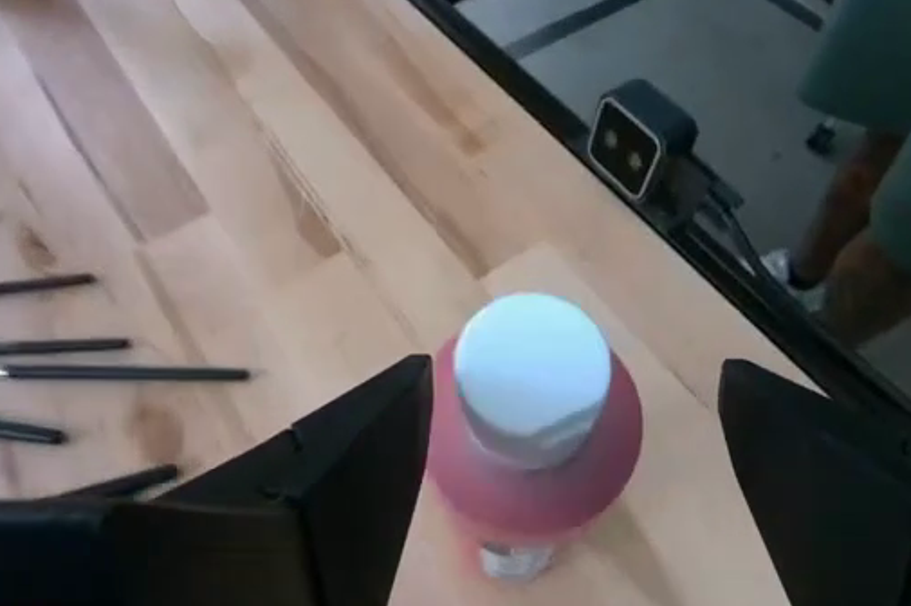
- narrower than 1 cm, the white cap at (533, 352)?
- no
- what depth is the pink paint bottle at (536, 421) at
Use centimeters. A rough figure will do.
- roughly 10 cm
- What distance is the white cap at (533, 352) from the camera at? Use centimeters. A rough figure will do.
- roughly 10 cm
